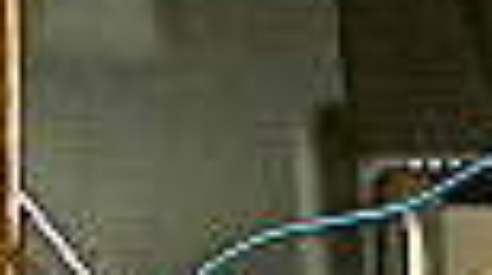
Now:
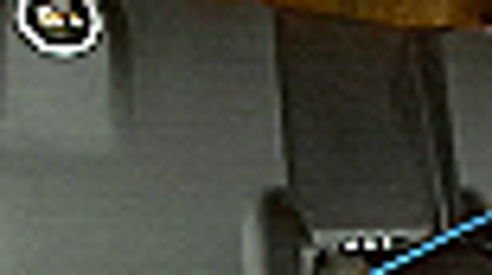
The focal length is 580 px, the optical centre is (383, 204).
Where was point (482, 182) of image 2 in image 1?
out of view
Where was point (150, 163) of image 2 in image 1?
[196, 71]
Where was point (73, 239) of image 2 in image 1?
[117, 151]
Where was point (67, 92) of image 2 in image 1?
out of view
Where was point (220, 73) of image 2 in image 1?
out of view
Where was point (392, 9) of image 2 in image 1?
out of view
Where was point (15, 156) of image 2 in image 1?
[56, 61]
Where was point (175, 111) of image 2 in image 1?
[223, 16]
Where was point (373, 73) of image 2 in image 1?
out of view
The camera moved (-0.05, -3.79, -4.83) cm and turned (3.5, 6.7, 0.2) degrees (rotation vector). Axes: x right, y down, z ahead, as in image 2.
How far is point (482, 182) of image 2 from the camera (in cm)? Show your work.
In image 1: out of view, so can't triangulate
Depth ≈ 61.9 cm
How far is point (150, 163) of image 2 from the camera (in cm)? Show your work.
In image 1: (196, 71)
Lens distortion: small
Corrected for the turn = (196, 71) rotated by (-3.5, -6.7, -0.2) degrees = (120, 103)
Disparity in y = 103 − 163 = -60 px
Pixels from centre = 103 − 204 = -101 px
Depth = (focal length × move down − pixels from centre × move ahead) / disparity = (580 × (-3.79) − (-101) × (-4.83)) / (-60) = (-2198.2 − 487.83) / (-60) = -2686.03 / (-60) = 44.8 cm
